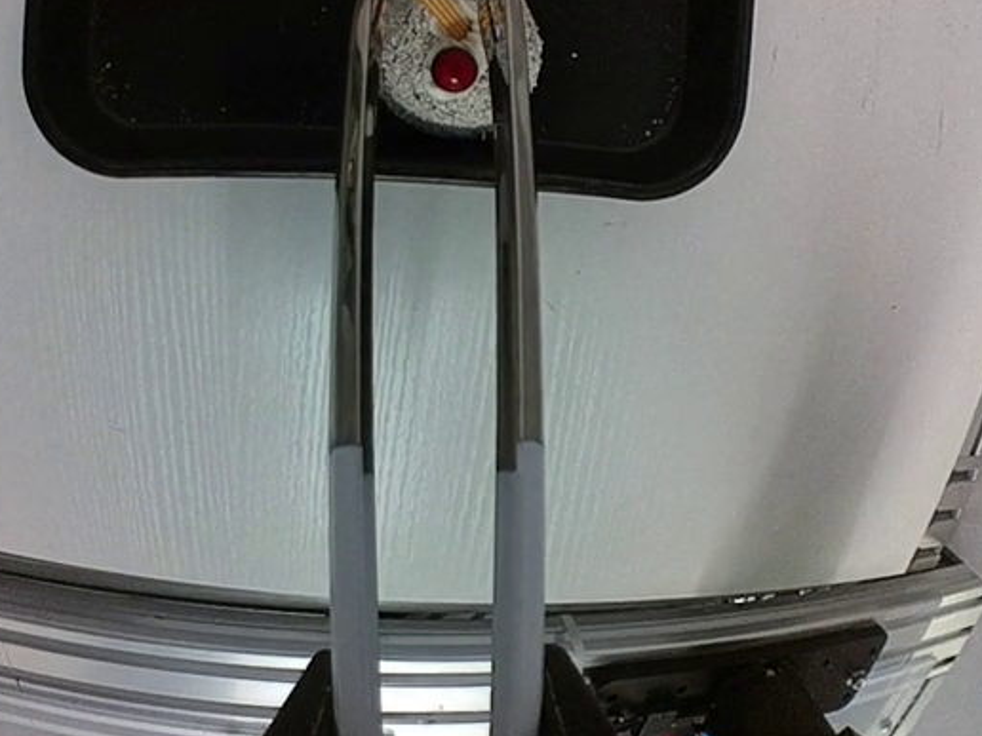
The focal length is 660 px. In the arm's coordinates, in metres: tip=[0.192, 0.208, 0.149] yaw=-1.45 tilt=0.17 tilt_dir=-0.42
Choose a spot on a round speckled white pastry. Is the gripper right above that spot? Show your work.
Round speckled white pastry: pixel (413, 38)
Spot straight below the gripper: (402, 357)
Gap right in the picture ~ 0.005 m
Gap up in the picture ~ 0.109 m
Picture right, in the arm's axes = (cos(yaw), sin(yaw)) = (cos(-1.45), sin(-1.45)) = (0.121, -0.993)
Picture up, in the arm's axes = (-sin(yaw), cos(yaw)) = (0.993, 0.121)
Move = gap right * picture right + gap up * picture up = 0.005 * (0.121, -0.993) + 0.109 * (0.993, 0.121) = (0.109, 0.008) m
New position = tip + move = (0.192, 0.208) + (0.109, 0.008) = (0.301, 0.216) m
Length of the move = sqrt(0.109**2 + 0.008**2) = 0.109 m
Lined up (within 0.02 m)? 0.109 >= 0.02, so no
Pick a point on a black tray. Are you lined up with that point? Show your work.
Black tray: pixel (189, 10)
Spot straight below the gripper: (402, 357)
Gap right in the picture ~ -0.069 m
Gap up in the picture ~ 0.129 m
Picture right, in the arm's axes = (cos(yaw), sin(yaw)) = (cos(-1.45), sin(-1.45)) = (0.121, -0.993)
Picture up, in the arm's axes = (-sin(yaw), cos(yaw)) = (0.993, 0.121)
Move = gap right * picture right + gap up * picture up = -0.069 * (0.121, -0.993) + 0.129 * (0.993, 0.121) = (0.120, 0.084) m
New position = tip + move = (0.192, 0.208) + (0.120, 0.084) = (0.312, 0.292) m
Length of the move = sqrt(0.120**2 + 0.084**2) = 0.146 m
Lined up (within 0.02 m)? 0.146 >= 0.02, so no
